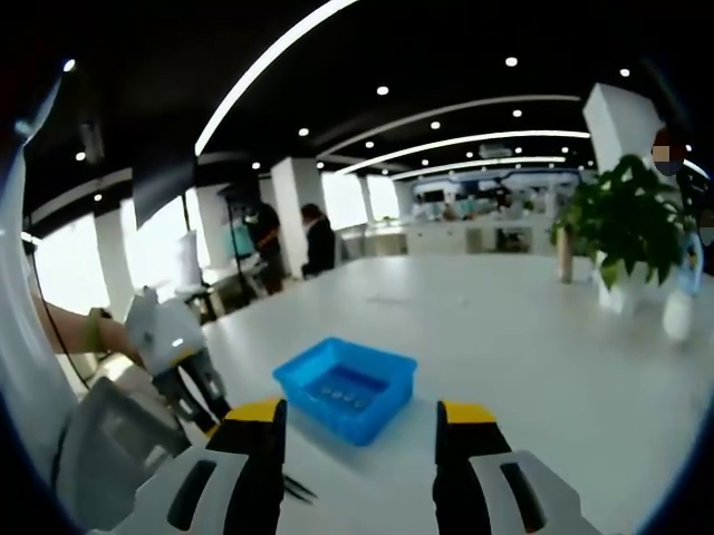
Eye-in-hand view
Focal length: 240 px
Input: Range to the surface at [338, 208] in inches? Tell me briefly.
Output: The depth is 187.2 in.
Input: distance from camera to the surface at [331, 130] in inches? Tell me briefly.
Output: The surface at [331, 130] sits about 121.9 in away.
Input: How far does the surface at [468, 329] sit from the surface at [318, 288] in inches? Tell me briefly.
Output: Estimated: 24.8 in.
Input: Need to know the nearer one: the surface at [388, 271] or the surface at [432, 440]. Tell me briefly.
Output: The surface at [432, 440] is the nearer one.
